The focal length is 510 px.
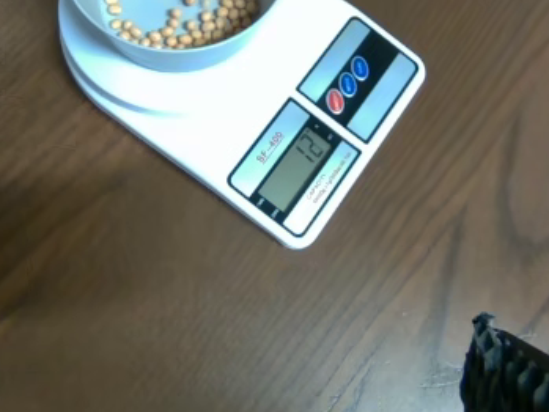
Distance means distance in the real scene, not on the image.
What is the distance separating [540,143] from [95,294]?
30.1 centimetres

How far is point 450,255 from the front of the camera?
32.6 cm

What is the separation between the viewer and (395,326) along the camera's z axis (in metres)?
0.312

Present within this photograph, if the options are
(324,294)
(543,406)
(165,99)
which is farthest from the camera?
(324,294)

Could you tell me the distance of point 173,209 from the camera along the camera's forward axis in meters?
0.309

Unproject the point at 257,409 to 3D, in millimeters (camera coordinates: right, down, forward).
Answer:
(-10, 113, 291)

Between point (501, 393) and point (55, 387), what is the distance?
0.254 meters

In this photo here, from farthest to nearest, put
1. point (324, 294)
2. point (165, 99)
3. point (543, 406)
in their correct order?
point (324, 294)
point (165, 99)
point (543, 406)

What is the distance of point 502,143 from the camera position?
34.8cm

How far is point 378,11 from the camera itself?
36.0 cm

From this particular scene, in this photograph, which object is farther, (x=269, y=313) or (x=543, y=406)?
(x=269, y=313)

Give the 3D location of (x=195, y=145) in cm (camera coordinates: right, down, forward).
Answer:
(-4.7, -3.6, 29.7)

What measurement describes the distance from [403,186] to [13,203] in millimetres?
242

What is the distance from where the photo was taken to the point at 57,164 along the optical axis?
305mm

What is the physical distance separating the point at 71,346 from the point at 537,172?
0.309 metres

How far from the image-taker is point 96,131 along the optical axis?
0.313m

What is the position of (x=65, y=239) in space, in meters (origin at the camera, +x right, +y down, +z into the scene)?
(-0.125, 0.020, 0.296)

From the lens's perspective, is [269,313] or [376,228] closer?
[269,313]

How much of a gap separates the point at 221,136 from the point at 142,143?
0.177 ft

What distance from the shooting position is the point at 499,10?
37.3 cm

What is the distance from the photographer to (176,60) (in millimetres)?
256

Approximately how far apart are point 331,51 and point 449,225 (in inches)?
5.20

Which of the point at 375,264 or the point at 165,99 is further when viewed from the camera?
the point at 375,264
